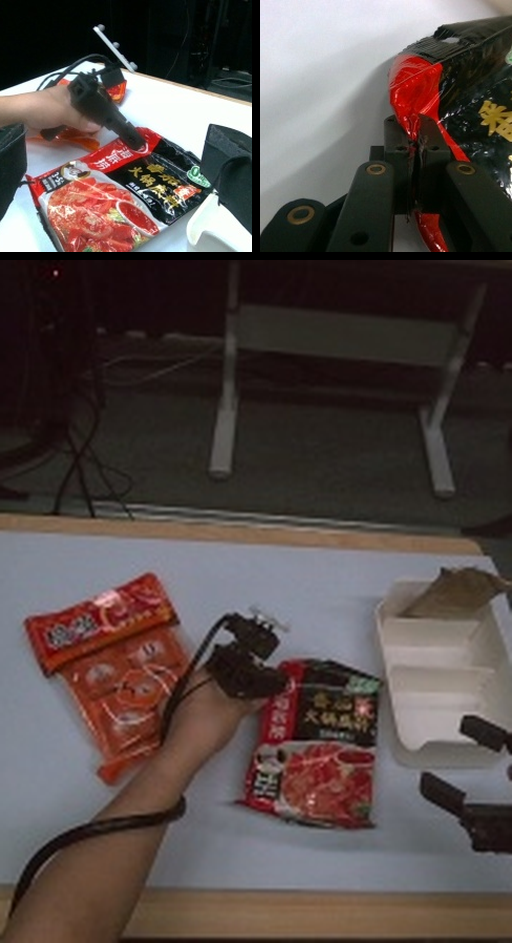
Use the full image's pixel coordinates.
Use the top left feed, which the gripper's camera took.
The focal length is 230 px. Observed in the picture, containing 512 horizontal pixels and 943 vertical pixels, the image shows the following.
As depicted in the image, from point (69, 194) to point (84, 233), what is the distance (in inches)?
1.97

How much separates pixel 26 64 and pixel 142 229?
1294mm

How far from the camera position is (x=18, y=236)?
0.250 m

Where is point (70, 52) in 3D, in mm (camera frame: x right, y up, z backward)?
(-371, 499, -1498)

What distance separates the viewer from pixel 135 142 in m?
0.338

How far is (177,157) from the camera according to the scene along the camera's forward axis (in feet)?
1.067

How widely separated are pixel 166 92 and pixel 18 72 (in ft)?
3.395

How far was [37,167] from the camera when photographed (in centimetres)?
34.5

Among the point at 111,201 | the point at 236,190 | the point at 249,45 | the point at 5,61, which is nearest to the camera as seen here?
the point at 236,190

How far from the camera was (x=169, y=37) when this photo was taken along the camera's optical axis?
1574 millimetres

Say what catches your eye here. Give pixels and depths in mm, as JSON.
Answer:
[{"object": "packet", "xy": [116, 193], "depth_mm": 263}]

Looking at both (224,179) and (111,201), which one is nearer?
(224,179)

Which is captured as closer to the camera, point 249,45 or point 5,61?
point 5,61

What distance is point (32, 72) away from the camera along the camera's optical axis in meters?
1.327

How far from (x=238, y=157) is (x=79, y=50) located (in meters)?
1.607

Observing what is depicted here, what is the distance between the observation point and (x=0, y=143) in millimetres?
71

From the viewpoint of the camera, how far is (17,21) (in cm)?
114.4

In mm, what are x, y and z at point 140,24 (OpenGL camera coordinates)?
(93, 699, -1602)
